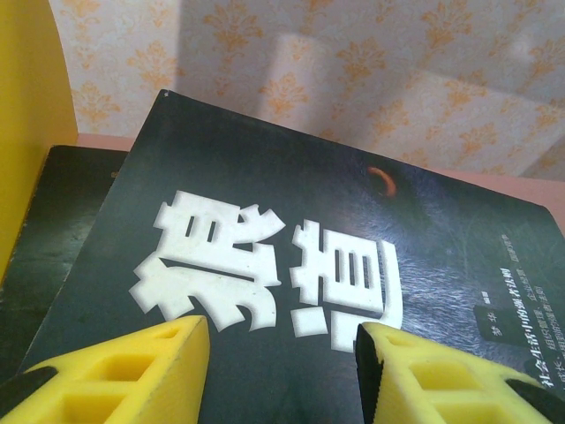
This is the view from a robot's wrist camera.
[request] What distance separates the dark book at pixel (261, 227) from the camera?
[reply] 14.3 centimetres
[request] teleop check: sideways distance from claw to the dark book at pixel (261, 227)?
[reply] Left: 0.9 centimetres
